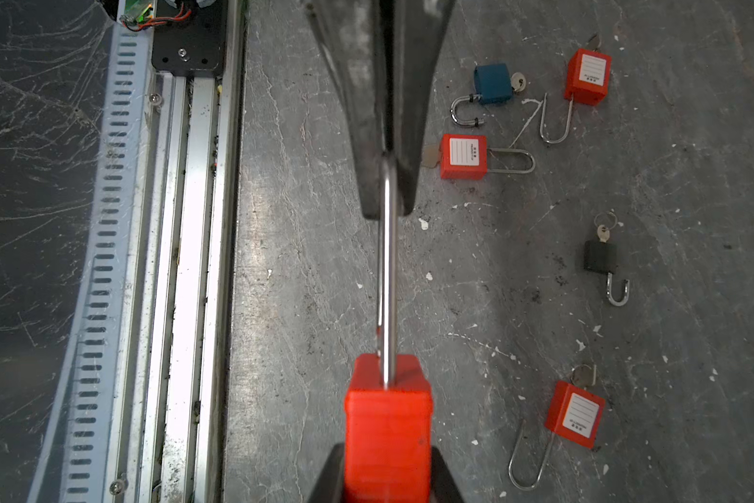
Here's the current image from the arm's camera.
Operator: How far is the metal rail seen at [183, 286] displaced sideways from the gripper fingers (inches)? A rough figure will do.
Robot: left 8in
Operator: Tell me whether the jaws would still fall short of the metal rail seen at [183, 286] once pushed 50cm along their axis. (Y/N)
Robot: N
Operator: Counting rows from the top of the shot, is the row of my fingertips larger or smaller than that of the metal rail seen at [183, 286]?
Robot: larger
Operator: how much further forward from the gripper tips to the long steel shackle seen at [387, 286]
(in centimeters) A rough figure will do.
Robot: roughly 1cm
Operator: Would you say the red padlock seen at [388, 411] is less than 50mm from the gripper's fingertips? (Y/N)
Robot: Y
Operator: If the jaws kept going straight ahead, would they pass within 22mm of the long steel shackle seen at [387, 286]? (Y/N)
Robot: N
